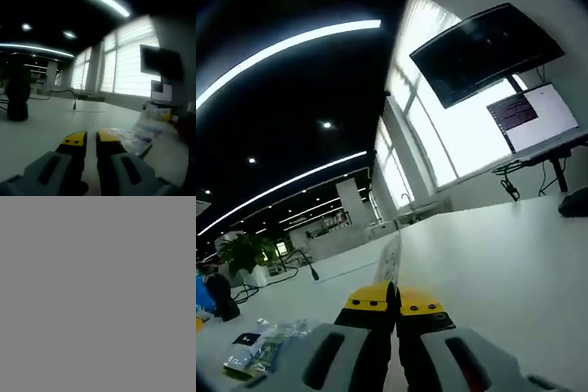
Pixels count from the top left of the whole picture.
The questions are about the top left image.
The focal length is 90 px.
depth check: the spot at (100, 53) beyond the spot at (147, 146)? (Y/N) Y
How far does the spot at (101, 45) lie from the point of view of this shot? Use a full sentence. The spot at (101, 45) has a depth from the camera of 2.40 m.
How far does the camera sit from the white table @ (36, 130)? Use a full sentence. The depth of the white table @ (36, 130) is 0.19 m.
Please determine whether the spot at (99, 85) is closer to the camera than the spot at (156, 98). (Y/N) N
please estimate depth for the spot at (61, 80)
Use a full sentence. The range from the camera to the spot at (61, 80) is 4.59 m.
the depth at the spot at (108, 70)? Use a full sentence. The camera is separated from the spot at (108, 70) by 2.24 m.
